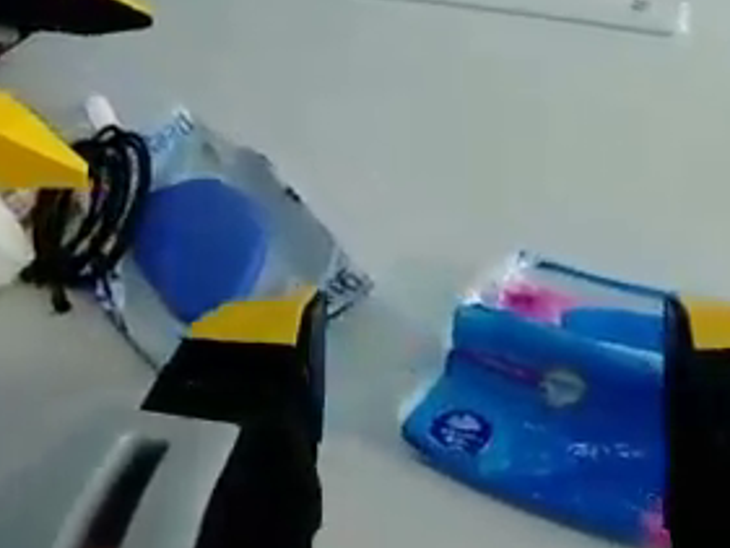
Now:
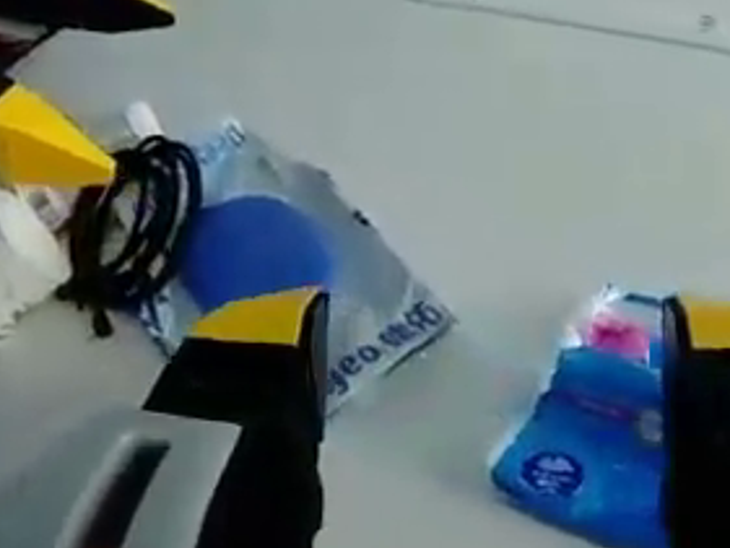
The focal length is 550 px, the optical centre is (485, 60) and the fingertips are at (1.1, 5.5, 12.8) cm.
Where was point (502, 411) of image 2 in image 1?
[413, 369]
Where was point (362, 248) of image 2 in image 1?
[293, 222]
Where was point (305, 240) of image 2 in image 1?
[241, 217]
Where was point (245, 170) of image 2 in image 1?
[192, 155]
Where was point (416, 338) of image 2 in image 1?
[336, 304]
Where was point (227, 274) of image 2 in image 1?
[173, 251]
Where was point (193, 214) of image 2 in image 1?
[142, 197]
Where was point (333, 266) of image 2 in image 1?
[267, 240]
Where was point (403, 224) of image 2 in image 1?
[334, 201]
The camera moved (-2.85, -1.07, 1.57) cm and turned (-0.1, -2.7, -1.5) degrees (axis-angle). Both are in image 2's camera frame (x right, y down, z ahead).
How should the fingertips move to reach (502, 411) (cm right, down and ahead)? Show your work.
Same point in image 1: (413, 369)
Lens distortion: too large to triangulate
Depth by eye ≈ 18.8 cm
Right of the camera ≈ 0.7 cm
Down from the camera ≈ 14.1 cm
From the fingertips = (right, down, depth) − fingertips = (0.7, 14.1, 18.8) − (1.1, 5.5, 12.8) = (-0.4, 8.6, 6.0) cm
Is that point where the fingertips would close? no
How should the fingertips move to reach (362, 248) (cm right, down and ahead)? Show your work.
Same point in image 1: (293, 222)
Lens distortion: too large to triangulate
Depth by eye ≈ 25.1 cm
Right of the camera ≈ -6.0 cm
Down from the camera ≈ 9.1 cm
From the fingertips = (right, down, depth) − fingertips = (-6.0, 9.1, 25.1) − (1.1, 5.5, 12.8) = (-7.1, 3.6, 12.3) cm
Is that point where the fingertips would close? no
